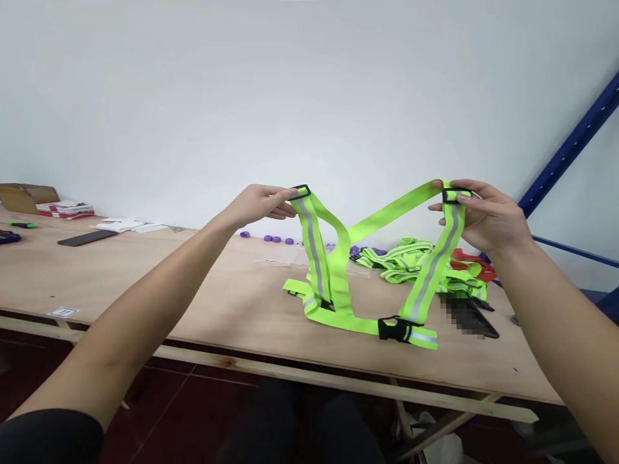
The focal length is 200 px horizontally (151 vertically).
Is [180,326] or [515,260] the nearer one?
[515,260]

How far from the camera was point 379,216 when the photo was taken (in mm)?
357

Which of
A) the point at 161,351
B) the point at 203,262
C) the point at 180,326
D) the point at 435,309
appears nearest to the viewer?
the point at 203,262

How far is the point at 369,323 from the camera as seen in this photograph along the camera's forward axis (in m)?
0.456

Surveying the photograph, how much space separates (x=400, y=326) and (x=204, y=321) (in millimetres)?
381

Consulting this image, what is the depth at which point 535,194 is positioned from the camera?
77.3cm

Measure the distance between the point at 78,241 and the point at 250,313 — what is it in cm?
77.7

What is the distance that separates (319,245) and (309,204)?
10.6 cm

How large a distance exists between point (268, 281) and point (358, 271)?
1.064 ft

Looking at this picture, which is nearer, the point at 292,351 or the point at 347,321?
the point at 292,351

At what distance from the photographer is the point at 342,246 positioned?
38.9 cm

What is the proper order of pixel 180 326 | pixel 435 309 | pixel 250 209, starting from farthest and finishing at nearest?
pixel 435 309
pixel 180 326
pixel 250 209

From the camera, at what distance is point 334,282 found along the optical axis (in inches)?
15.74

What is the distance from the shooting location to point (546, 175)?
0.739 meters

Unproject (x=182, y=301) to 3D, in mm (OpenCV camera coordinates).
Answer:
(-158, 113, 240)

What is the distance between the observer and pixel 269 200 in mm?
306

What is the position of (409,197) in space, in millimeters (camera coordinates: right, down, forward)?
(161, -74, 333)

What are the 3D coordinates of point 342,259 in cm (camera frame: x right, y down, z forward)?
(6.3, 6.9, 38.6)

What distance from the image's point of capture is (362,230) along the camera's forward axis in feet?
1.207

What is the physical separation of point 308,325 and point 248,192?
385mm

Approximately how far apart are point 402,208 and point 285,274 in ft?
1.513

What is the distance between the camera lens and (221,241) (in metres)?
0.271

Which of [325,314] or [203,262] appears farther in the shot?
[325,314]
